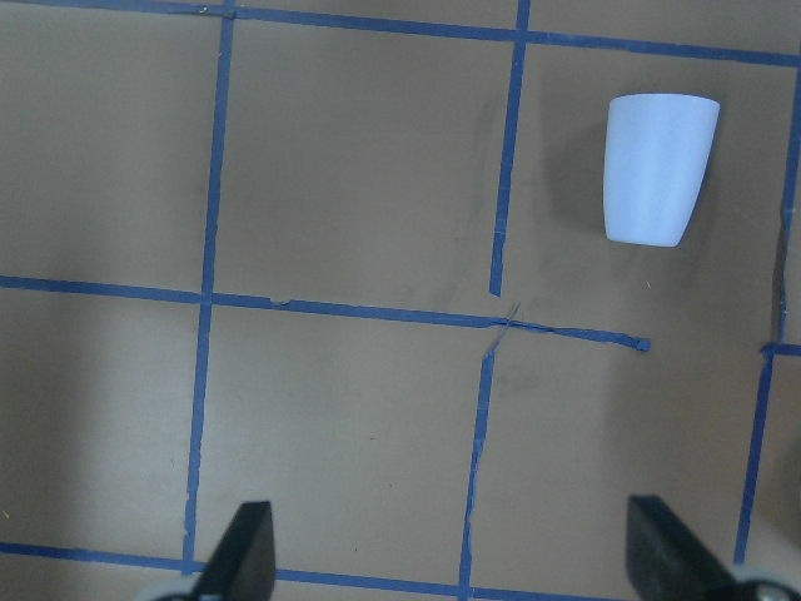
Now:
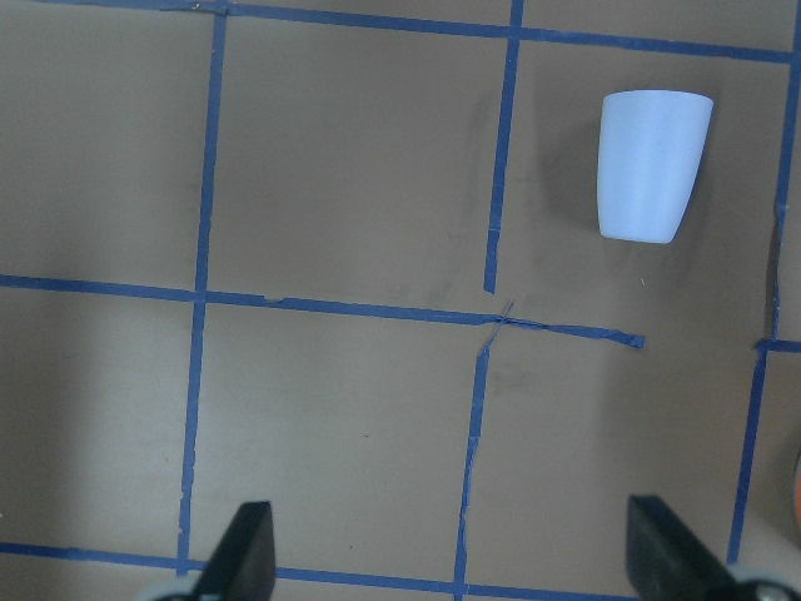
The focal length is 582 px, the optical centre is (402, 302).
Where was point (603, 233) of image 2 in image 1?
[610, 236]
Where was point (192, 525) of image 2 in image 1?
[197, 526]
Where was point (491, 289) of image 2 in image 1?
[497, 292]
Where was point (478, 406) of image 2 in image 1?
[484, 409]
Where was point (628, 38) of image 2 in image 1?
[635, 41]
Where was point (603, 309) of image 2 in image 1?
[609, 313]
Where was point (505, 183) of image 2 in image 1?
[511, 186]
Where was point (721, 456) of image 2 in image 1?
[727, 460]
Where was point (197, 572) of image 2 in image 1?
[199, 573]
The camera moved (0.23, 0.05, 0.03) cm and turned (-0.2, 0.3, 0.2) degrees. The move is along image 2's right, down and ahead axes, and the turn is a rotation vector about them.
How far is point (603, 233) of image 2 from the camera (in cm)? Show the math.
In image 1: (610, 236)
Lens distortion: small
Without the rotation = (610, 236) rotated by (0.2, -0.3, -0.2) degrees = (606, 233)
Shift in x = 606 - 603 = 3 px, too small to triangulate
Estimated depth ≈ 45.7 cm
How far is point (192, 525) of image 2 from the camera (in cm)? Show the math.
In image 1: (197, 526)
Lens distortion: small
Without the rotation = (197, 526) rotated by (0.2, -0.3, -0.2) degrees = (195, 525)
Shift in x = 195 - 192 = 3 px, too small to triangulate
Estimated depth ≈ 50.9 cm
